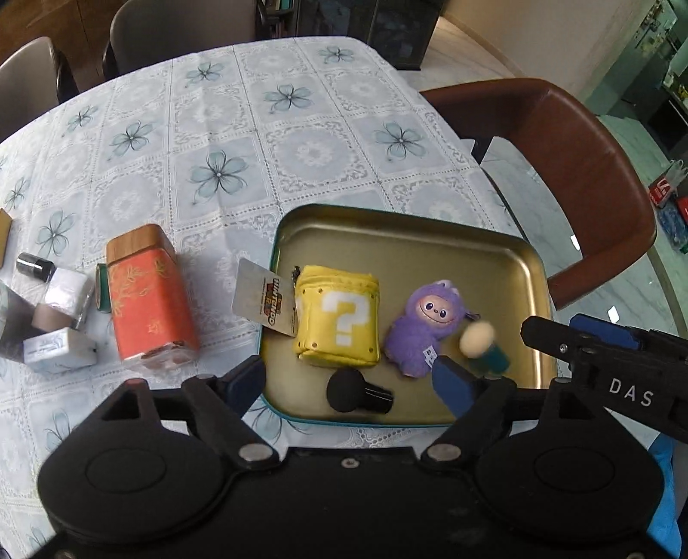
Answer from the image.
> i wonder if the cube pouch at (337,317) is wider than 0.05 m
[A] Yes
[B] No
A
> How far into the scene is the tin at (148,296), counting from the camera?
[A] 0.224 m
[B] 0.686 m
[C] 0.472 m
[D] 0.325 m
A
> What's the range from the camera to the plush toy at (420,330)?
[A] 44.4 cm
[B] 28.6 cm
B
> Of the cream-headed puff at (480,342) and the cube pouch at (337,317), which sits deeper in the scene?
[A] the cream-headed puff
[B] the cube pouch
A
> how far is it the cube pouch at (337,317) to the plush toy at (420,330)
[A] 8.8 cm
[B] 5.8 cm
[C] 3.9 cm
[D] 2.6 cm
A
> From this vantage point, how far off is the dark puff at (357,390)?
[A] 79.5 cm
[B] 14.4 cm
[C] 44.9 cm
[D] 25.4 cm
D
